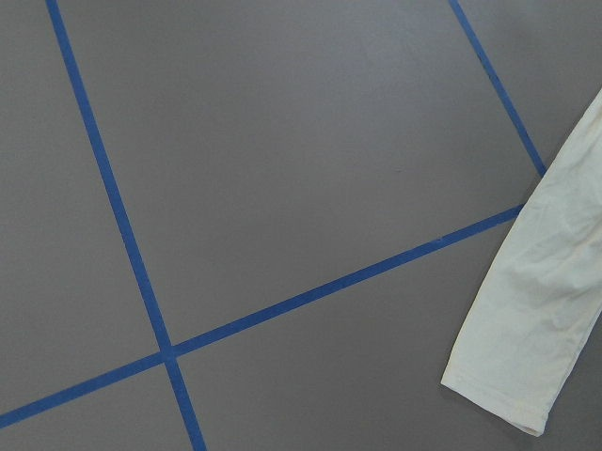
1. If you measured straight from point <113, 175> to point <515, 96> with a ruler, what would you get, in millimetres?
411 millimetres
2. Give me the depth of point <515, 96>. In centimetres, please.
46.1 centimetres
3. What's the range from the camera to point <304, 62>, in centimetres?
44.1 centimetres
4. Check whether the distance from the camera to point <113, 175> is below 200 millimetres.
No
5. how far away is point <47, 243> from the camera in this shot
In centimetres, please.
37.4 centimetres
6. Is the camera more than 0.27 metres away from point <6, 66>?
Yes
